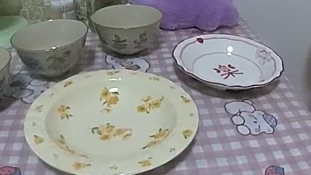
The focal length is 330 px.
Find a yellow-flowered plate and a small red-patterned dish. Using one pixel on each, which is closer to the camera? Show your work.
Yellow-flowered plate: pixel (111, 121), depth ≈ 41.6 cm
Small red-patterned dish: pixel (227, 62), depth ≈ 53.2 cm
Comparison: 41.6 < 53.2
Closer: yellow-flowered plate
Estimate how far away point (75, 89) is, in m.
0.44
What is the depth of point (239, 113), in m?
0.42
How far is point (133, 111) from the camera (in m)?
0.43
